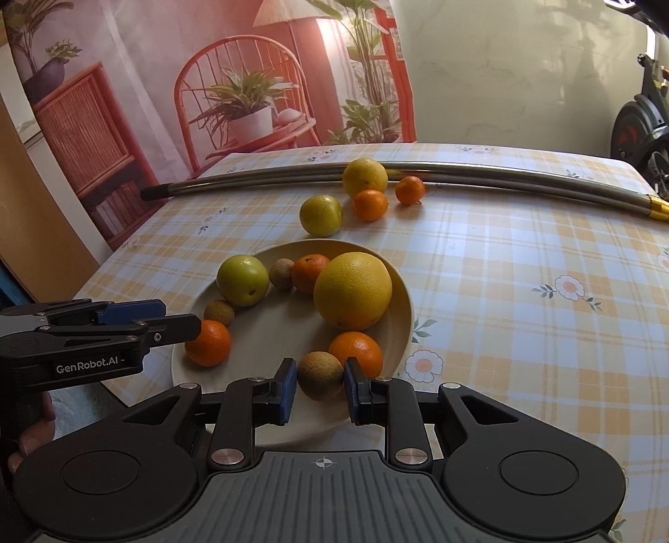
What is the depth value of the big yellow fruit at (354,287) (m)? Round it. 0.21 meters.
What is the depth value of the small brown round fruit at (319,370) (m)? Round it. 0.13 meters.
need width of the big yellow fruit at (354,287)
(in m) Round it. 0.05 meters.
The big yellow fruit at (354,287) is how far from the small brown round fruit at (319,370) (m)? Round it. 0.09 meters.
